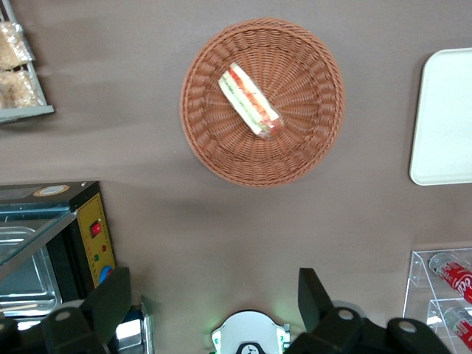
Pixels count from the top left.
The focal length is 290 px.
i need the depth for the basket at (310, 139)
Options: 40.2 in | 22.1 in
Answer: 22.1 in
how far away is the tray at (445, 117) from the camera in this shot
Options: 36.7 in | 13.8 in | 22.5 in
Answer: 22.5 in
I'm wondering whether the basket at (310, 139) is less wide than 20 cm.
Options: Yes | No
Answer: No
